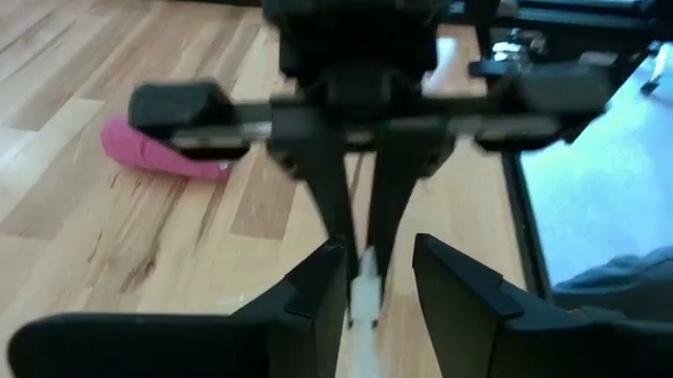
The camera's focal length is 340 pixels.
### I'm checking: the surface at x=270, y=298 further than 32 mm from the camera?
yes

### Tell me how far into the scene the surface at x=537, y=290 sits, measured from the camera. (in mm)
250 mm

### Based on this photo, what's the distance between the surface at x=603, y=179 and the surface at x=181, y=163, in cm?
151 cm

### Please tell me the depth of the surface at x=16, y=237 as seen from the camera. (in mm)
264 mm

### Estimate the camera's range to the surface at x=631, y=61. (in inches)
18 in

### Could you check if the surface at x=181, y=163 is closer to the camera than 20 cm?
no

